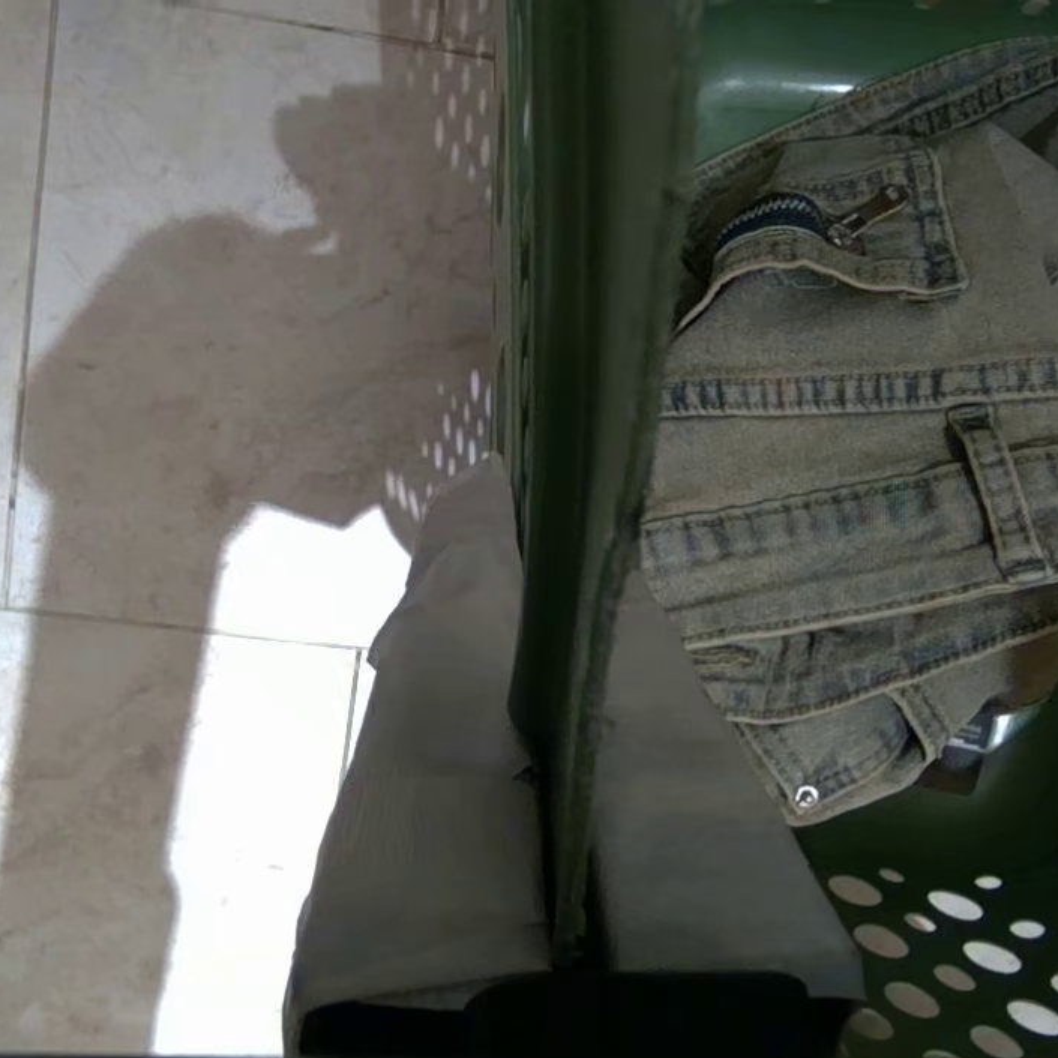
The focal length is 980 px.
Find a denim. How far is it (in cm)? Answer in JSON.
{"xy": [911, 444], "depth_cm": 30.9}
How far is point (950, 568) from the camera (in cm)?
30.0
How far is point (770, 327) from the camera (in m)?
0.322
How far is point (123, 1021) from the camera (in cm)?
61.6
